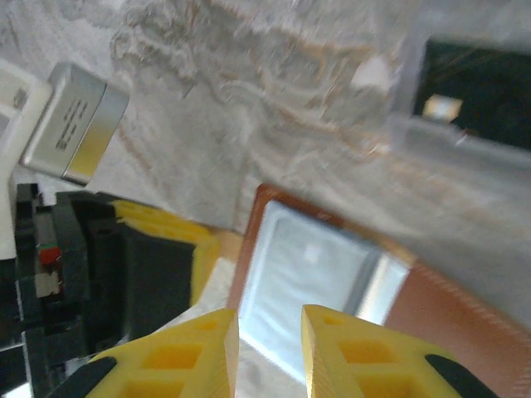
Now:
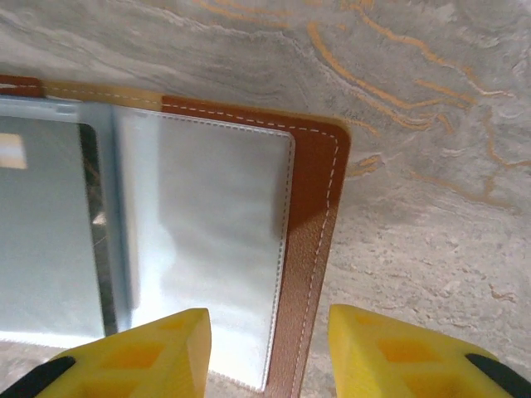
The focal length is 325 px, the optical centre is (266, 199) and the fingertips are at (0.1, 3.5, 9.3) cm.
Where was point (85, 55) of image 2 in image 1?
[370, 213]
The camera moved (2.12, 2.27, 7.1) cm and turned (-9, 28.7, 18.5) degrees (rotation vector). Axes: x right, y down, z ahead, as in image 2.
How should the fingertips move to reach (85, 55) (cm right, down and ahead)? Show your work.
Match in image 1: (370, 213)
Lens distortion: small
Without the rotation = (370, 213) rotated by (9, -28.7, -18.5) degrees = (196, 155)
Shift in x = 196 − 85 = 111 px
Pixels from centre = 196 − 266 = -70 px
Depth = (focal length × move right − pixels from centre × move ahead) ÷ shift = (325 × 2.12 − (-70) × 7.1) ÷ 111 = (689 − (-497)) ÷ 111 = 1186 ÷ 111 = 10.7 cm
Right of the camera = (x − centre x) × depth ÷ focal length = (85 − 266) × 10.7 ÷ 325 = -6.0 cm
Down from the camera = (y − centre y) × depth ÷ focal length = (55 − 199) × 10.7 ÷ 325 = -4.7 cm
Offset = (right, down, depth) − fingertips = (-6.0, -4.7, 10.7) − (0.1, 3.5, 9.3) = (-6.1, -8.2, 1.4) cm
Between the fingers? no
